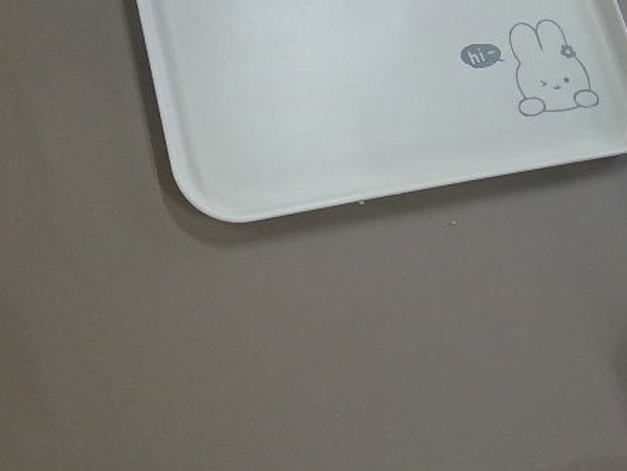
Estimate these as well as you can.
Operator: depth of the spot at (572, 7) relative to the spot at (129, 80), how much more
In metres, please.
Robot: About 0.093 m.
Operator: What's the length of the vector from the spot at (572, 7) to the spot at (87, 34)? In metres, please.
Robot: About 0.311 m.
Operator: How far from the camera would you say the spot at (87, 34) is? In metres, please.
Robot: About 0.348 m.
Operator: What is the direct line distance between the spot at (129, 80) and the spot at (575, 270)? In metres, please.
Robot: About 0.277 m.
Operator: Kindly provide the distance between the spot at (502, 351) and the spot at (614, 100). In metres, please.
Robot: About 0.186 m.
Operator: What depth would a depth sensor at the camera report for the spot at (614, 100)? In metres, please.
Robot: About 0.433 m.
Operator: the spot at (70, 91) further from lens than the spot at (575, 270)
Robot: No.
